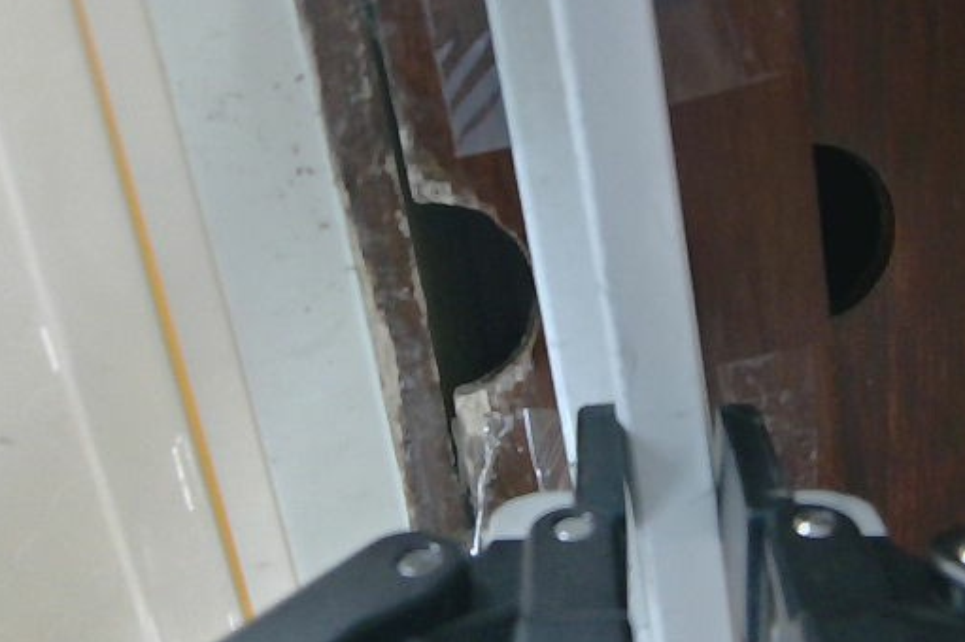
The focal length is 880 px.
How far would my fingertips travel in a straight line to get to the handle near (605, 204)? roughly 0.050 meters
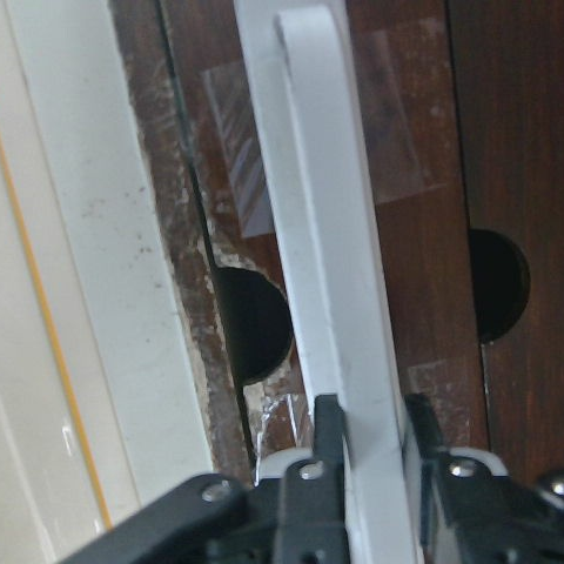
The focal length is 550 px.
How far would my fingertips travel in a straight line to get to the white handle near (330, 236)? roughly 0.058 meters
